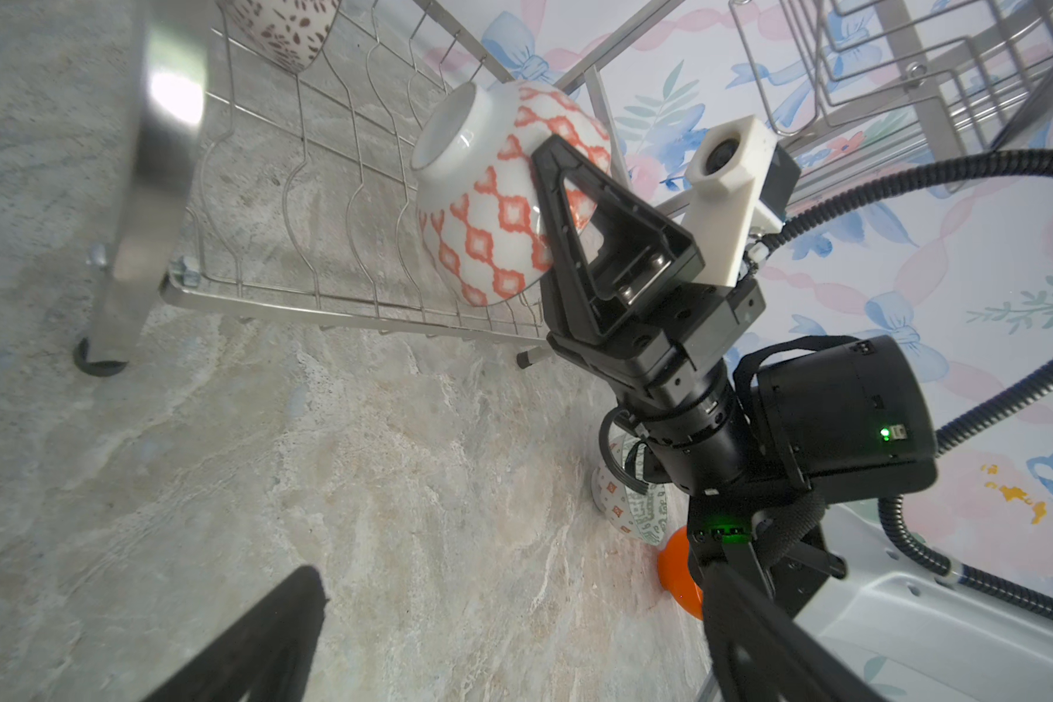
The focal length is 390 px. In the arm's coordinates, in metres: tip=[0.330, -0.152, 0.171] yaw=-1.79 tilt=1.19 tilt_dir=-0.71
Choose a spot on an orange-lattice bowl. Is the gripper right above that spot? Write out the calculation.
Orange-lattice bowl: pixel (483, 206)
Going straight down, the gripper lands at: (249, 591)
Error right in the image ≈ 0.003 m
Error up in the image ≈ 0.137 m
Image right, in the arm's axes = (cos(yaw), sin(yaw)) = (cos(-1.79), sin(-1.79)) = (-0.217, -0.976)
Image up, in the arm's axes = (-sin(yaw), cos(yaw)) = (0.976, -0.217)
Move = error right · image right + error up · image up = 0.003 · (-0.217, -0.976) + 0.137 · (0.976, -0.217) = (0.133, -0.033) m
Goal = tip + move = (0.330, -0.152) + (0.133, -0.033) = (0.463, -0.185) m
Length of the move = √(0.133² + (-0.033)²) = 0.137 m
Lined up (within 0.02 m)? 0.137 ≥ 0.02, so no
